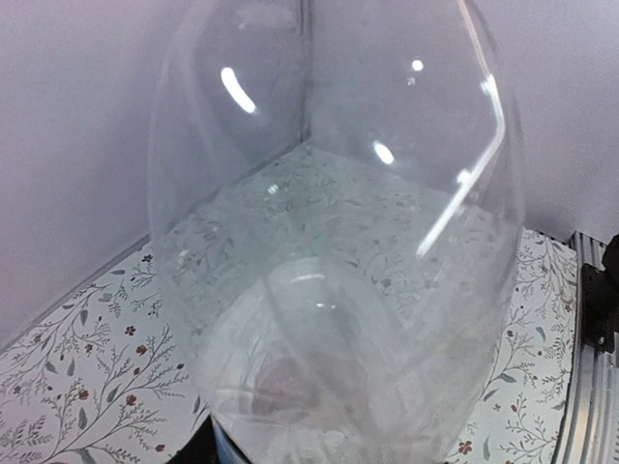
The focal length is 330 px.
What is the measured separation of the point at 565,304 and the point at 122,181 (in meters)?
0.78

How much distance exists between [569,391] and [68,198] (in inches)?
30.97

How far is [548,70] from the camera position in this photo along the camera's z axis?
0.45 meters

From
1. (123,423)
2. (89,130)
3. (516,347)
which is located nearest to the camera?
(123,423)

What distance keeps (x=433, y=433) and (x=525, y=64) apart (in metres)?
0.62

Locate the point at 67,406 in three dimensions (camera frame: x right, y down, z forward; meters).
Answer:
(-0.312, 0.233, 0.308)

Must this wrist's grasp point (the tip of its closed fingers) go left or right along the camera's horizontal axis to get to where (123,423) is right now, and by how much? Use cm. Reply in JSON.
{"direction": "left", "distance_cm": 22.0}

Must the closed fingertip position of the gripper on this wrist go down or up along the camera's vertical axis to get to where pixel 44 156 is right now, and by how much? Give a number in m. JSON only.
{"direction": "up", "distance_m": 0.154}

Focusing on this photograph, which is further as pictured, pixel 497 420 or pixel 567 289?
pixel 567 289

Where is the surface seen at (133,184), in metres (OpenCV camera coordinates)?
(-0.300, -0.076, 0.518)

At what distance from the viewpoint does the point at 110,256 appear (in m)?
0.52

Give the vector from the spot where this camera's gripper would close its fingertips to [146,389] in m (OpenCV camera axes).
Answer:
(-0.199, 0.149, 0.251)

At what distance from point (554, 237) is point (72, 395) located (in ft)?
3.12

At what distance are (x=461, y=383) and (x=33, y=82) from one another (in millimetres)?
663

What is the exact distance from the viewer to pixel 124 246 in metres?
0.54

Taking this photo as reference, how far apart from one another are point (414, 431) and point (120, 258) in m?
0.52

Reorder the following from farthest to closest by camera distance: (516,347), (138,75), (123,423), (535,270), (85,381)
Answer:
1. (535,270)
2. (138,75)
3. (516,347)
4. (85,381)
5. (123,423)

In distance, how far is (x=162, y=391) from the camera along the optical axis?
34.5 cm

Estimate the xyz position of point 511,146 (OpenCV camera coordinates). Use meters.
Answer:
(0.390, -0.155, 0.533)

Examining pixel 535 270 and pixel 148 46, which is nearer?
pixel 148 46

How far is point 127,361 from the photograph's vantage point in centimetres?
37.2

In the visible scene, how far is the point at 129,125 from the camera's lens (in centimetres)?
46.6

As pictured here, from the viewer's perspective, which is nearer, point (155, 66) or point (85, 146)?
point (85, 146)

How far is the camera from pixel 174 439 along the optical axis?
11.81 inches

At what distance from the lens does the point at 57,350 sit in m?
0.37

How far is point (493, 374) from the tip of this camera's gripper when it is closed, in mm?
384

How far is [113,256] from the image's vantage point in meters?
0.53
